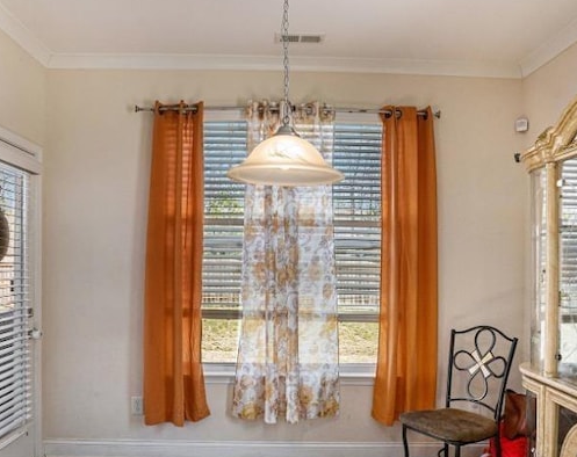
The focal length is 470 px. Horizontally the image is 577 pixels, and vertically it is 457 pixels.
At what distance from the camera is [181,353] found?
3202 millimetres

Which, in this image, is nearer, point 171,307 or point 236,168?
point 236,168

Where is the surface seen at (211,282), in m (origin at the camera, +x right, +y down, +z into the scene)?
(-0.56, 0.39, 3.41)

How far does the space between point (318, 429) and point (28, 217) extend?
2.49 meters

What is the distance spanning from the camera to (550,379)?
7.76ft

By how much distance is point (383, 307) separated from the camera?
328 centimetres

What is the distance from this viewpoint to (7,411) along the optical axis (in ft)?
9.50

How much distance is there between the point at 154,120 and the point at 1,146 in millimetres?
969

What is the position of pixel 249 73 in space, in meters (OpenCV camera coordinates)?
(-0.28, -1.11, 3.44)

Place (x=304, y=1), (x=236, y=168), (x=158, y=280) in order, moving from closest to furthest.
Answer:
(x=236, y=168)
(x=304, y=1)
(x=158, y=280)

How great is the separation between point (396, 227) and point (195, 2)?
188 cm

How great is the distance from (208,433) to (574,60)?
344 cm

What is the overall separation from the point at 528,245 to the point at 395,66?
1.60 m

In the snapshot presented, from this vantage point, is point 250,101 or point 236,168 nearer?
point 236,168

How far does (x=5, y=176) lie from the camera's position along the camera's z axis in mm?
2937

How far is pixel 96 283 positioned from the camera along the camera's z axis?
3360 mm

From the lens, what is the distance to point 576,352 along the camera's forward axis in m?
2.33

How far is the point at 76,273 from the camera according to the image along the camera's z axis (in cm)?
337

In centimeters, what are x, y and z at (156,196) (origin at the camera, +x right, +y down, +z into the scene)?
(-92, -22, 329)

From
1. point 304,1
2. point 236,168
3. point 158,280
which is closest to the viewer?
point 236,168

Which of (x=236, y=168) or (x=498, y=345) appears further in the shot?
(x=498, y=345)

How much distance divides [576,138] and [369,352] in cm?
192

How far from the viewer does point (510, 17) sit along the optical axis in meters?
2.86
